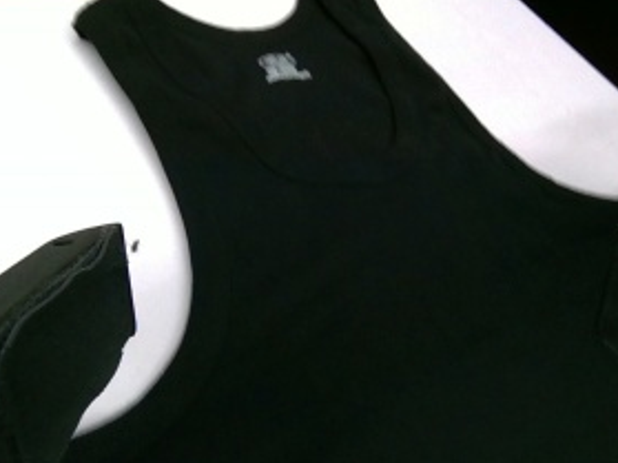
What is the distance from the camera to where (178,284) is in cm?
21.2

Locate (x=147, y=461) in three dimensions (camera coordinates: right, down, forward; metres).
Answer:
(-0.057, 0.081, 0.170)

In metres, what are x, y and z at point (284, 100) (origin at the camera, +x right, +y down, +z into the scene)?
(-0.014, -0.077, 0.287)

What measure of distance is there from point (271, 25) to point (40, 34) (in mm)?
136

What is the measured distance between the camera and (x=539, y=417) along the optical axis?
0.701ft

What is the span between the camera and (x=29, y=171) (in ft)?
0.74

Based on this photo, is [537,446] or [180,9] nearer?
[537,446]

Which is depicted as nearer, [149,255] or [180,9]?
[149,255]

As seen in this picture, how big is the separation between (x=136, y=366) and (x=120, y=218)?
70mm

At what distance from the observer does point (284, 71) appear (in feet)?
0.99

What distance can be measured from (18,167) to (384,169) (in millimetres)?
182

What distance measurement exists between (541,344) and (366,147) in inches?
5.62

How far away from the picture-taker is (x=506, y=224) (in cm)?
27.4

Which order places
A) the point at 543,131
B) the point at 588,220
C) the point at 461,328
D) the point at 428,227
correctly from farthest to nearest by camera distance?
the point at 543,131 > the point at 588,220 > the point at 428,227 > the point at 461,328

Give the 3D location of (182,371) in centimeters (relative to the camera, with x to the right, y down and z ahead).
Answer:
(-4.9, 5.5, 18.9)

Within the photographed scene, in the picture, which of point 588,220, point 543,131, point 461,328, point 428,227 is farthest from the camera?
point 543,131

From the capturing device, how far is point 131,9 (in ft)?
0.95

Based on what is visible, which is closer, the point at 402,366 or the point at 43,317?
the point at 43,317

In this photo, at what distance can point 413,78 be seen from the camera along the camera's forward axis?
1.072ft

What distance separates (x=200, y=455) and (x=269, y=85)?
0.673 ft

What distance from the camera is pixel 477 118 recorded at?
0.32 m

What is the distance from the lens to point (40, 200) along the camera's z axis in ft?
0.72

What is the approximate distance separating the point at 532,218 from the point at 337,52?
0.17m
